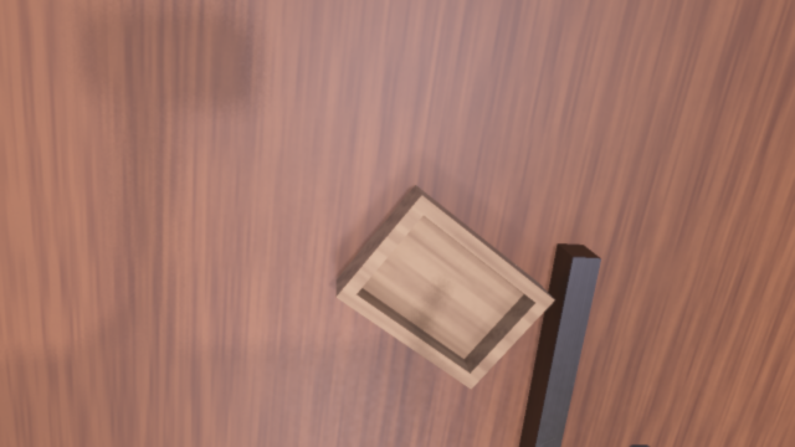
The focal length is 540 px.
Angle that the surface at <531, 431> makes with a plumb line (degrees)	0 deg
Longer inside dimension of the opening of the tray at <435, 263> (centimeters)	7 cm
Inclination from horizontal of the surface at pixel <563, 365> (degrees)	0 deg
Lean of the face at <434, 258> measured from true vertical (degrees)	90 deg
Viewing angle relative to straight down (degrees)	19 deg
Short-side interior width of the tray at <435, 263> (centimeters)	4 cm
